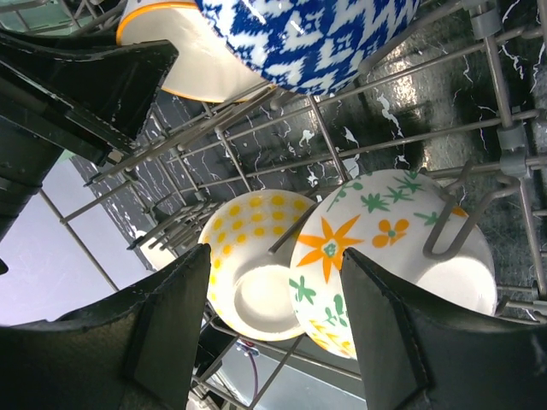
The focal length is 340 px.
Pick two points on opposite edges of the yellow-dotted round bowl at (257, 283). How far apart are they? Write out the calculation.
True size ≈ 10.3 cm
Edges: (247, 335), (258, 191)
Size in pixels = √((258 - 247)² + (335 - 191)²) = 144 px
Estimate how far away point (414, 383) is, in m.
0.070
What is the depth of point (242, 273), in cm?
21.4
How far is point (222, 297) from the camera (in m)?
0.224
